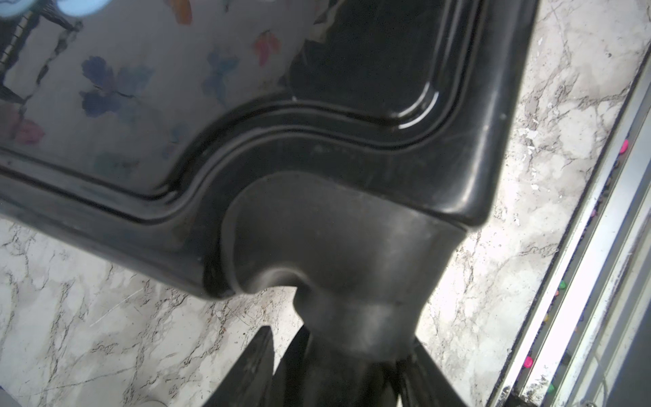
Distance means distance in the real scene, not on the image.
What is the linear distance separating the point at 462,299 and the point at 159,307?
0.38m

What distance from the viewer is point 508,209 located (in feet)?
0.88

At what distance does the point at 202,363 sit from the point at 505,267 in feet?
1.26

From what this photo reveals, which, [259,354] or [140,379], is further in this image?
[140,379]

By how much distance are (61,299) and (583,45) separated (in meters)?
0.75

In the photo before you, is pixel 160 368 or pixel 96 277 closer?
pixel 160 368

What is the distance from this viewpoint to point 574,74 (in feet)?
0.89

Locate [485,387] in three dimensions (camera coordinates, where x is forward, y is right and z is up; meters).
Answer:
(0.254, 0.177, -0.189)

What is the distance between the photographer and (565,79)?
0.893ft

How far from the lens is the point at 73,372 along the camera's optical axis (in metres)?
0.31

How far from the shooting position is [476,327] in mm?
260

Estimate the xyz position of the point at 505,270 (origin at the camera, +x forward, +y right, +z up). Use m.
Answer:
(0.262, 0.205, -0.069)

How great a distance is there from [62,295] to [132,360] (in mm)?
137

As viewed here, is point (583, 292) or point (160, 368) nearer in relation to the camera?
point (583, 292)

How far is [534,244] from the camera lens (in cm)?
26.1

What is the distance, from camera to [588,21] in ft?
0.90

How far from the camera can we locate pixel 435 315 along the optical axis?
0.27 meters

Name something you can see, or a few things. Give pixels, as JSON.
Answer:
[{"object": "corner housing", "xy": [335, 246]}, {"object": "wheel stem", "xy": [352, 317]}]
